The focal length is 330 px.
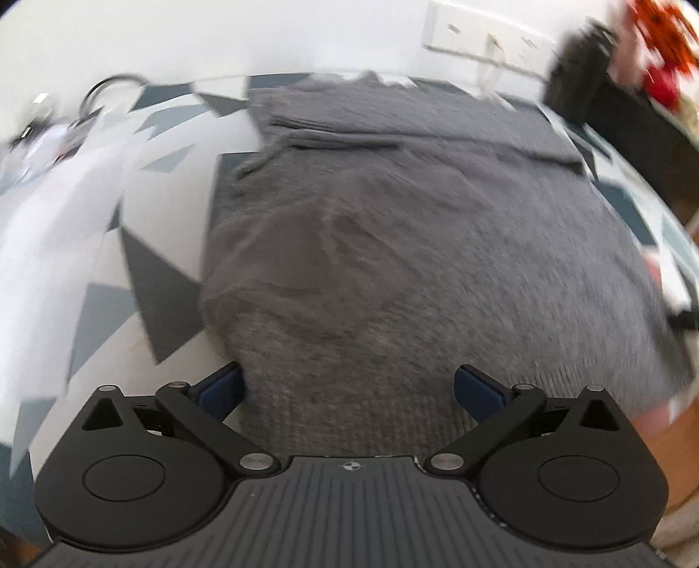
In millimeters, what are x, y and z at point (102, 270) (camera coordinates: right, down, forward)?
(-175, -13, 182)

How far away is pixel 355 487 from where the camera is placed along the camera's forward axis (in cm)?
5.3

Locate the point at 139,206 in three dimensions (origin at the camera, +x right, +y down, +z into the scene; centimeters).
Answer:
(-17.5, -6.9, 22.3)

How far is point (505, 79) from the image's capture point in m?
0.49

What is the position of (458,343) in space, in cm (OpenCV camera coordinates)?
(6.0, 3.0, 17.1)

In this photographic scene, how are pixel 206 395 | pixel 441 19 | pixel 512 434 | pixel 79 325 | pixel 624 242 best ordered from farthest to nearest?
pixel 441 19 > pixel 624 242 > pixel 79 325 > pixel 206 395 > pixel 512 434

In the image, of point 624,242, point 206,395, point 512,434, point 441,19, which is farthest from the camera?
point 441,19

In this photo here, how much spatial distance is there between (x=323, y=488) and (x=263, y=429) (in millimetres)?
93

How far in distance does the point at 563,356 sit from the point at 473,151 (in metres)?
0.22

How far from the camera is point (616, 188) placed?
1.152 ft

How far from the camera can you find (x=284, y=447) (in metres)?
0.13

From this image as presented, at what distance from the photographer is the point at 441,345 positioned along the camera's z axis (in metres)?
0.17

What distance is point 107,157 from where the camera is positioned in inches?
10.84

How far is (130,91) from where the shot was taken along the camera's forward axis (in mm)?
374

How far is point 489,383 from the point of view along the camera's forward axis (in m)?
0.11

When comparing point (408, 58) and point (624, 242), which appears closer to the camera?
point (624, 242)

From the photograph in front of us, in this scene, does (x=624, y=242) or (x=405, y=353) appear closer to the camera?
(x=405, y=353)

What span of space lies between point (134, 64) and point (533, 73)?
74.6cm

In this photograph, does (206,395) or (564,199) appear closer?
(206,395)

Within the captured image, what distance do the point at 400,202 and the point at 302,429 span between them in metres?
0.17

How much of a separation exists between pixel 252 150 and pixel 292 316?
19.2cm

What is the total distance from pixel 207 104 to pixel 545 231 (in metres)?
0.42

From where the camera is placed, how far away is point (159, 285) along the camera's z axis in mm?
180
